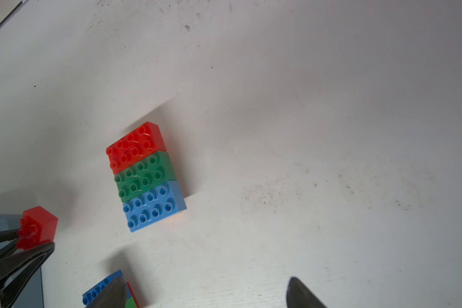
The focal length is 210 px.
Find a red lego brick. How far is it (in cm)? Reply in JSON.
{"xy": [141, 143], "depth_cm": 22.4}
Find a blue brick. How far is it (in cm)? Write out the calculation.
Position in the image: (160, 202)
Edges: (147, 191), (159, 220)
Size in the image = √((159 − 147)² + (220 − 191)²) = 31 px
Actual size ≈ 3.1 cm
Depth = focal length × actual size / size in the image = 210 × 3.1 / 31 = 21.0 cm
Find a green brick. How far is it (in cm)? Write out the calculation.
Position in the image: (149, 172)
Edges: (117, 187), (171, 163)
Size in the image = √((171 − 117)² + (187 − 163)²) = 59 px
Actual size ≈ 6.7 cm
Depth = focal length × actual size / size in the image = 210 × 6.7 / 59 = 23.8 cm
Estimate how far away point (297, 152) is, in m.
0.207
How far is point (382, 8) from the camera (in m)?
0.188
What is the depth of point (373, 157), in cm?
18.6
